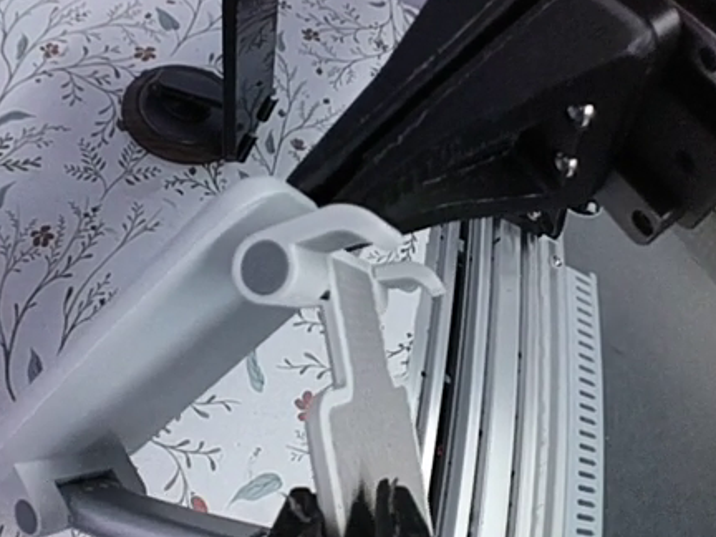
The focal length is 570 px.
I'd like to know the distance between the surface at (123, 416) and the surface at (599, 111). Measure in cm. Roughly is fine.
13 cm

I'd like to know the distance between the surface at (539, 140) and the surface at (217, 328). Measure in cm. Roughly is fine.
9 cm

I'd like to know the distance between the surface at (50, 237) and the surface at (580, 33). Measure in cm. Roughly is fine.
30 cm

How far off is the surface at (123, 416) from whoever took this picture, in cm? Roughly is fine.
13 cm

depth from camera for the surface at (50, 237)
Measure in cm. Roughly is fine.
30 cm

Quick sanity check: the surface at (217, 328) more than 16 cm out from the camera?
no

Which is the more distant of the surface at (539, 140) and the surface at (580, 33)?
the surface at (539, 140)

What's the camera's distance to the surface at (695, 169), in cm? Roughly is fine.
12 cm

